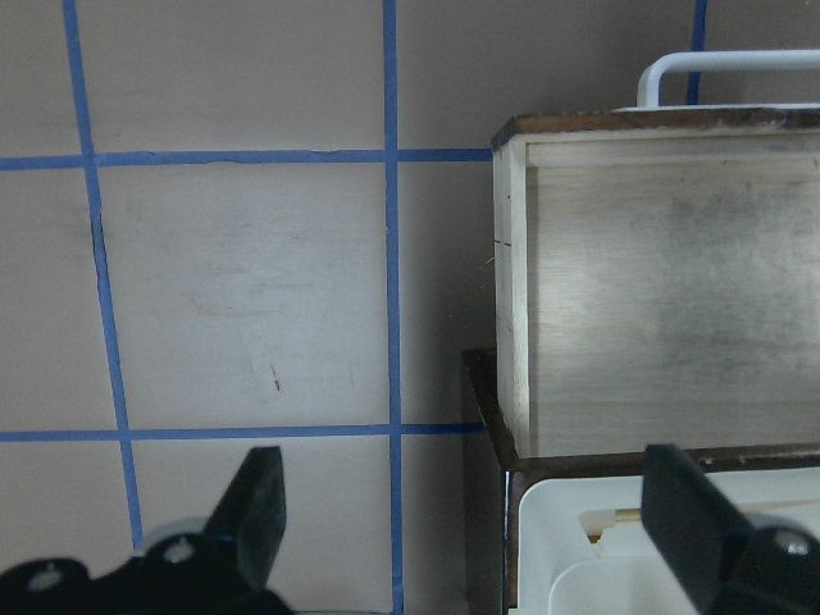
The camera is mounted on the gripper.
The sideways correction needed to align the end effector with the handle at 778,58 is 21.5 centimetres to the right.
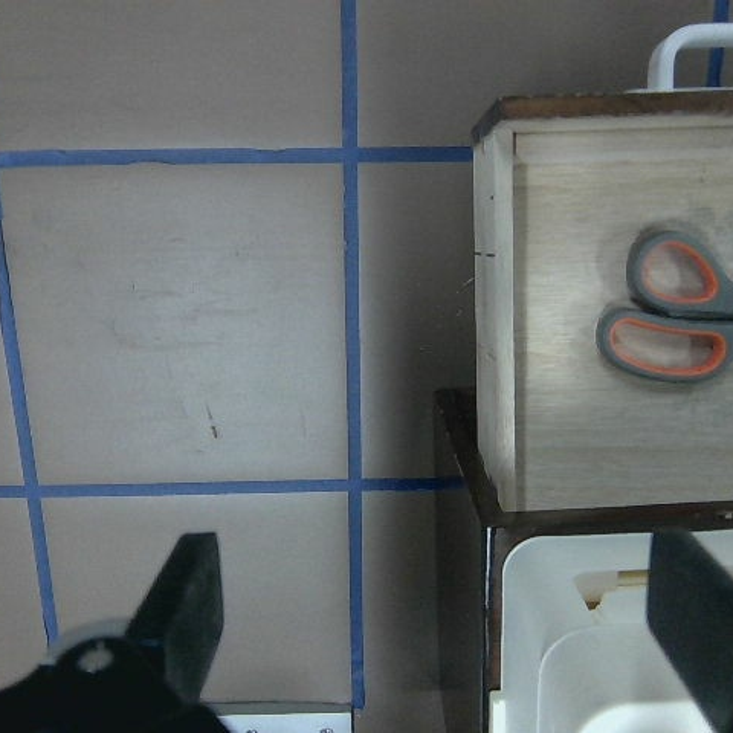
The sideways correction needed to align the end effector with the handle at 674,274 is 13.3 centimetres to the right.
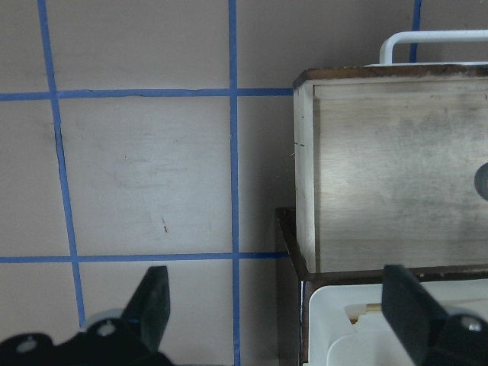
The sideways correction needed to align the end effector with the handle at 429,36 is 16.7 centimetres to the right.
